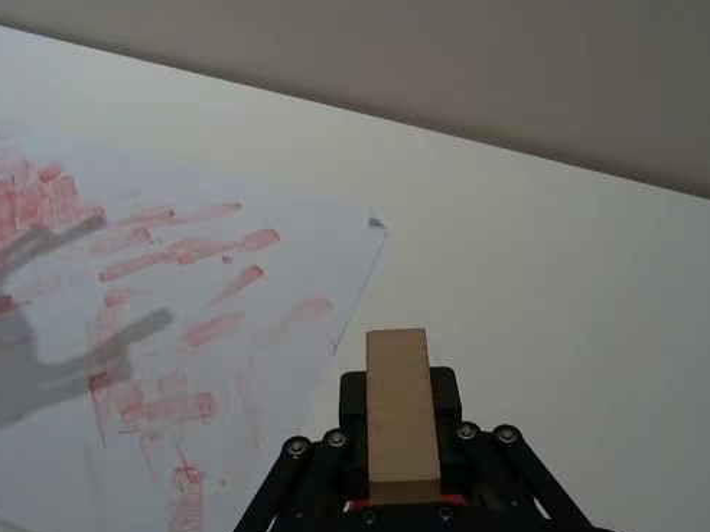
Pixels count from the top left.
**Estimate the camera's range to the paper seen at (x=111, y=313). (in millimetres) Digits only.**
297

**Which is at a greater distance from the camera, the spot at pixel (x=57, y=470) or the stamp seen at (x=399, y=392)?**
spot at pixel (x=57, y=470)

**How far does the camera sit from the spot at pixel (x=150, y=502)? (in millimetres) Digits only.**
241

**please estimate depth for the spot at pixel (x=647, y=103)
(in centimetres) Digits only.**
32.8

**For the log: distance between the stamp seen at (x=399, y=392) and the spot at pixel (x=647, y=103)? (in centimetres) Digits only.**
27.6

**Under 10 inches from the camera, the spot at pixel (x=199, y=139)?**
No.

